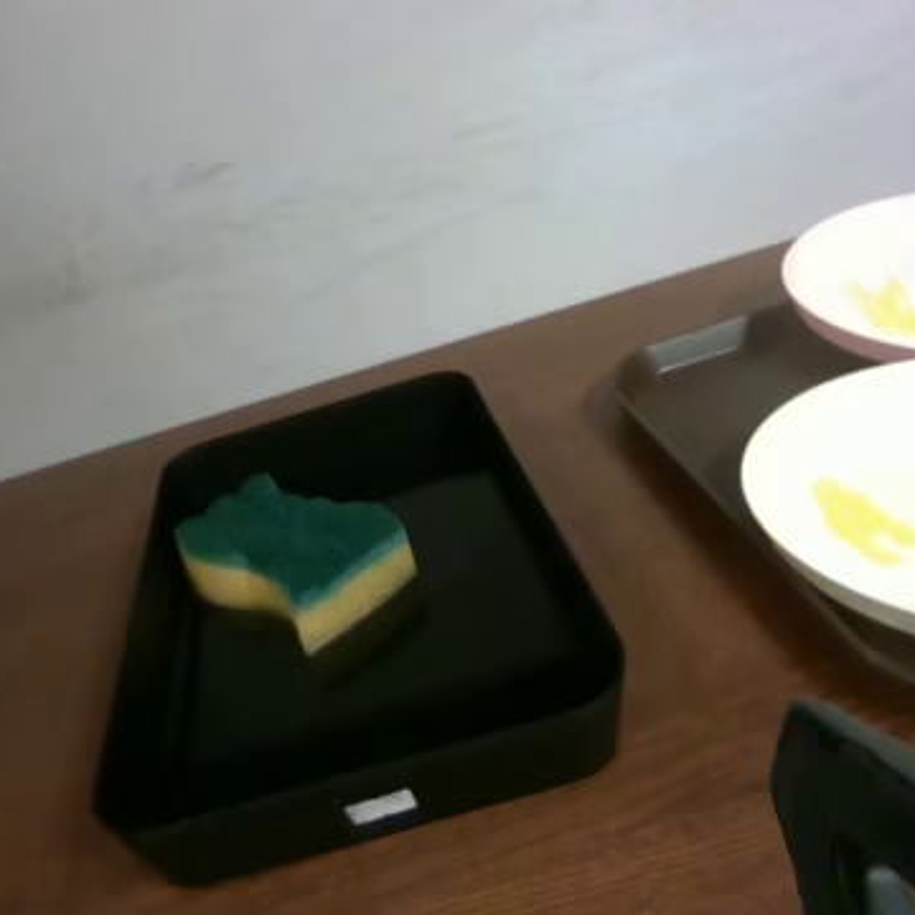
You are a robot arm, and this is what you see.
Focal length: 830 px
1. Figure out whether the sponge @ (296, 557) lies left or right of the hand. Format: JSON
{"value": "left"}
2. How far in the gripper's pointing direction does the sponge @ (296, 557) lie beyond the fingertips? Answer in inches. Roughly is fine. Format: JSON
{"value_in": 10}
